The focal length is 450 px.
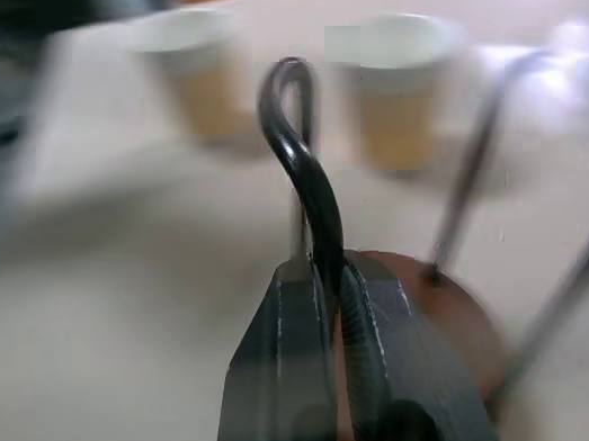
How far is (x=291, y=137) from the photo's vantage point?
0.086 meters

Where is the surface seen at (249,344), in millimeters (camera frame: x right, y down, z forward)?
(-7, 19, 67)

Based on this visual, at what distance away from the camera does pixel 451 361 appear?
0.064 meters

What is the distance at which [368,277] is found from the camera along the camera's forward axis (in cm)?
7.8

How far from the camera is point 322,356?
6.4cm

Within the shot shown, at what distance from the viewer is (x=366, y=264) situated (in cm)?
8.1

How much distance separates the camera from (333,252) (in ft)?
0.288

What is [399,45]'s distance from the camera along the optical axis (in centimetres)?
29.3

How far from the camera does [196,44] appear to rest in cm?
31.6

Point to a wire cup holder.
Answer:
[305, 168]

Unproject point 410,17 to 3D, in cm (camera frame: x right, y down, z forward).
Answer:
(7.7, -13.5, 29.7)
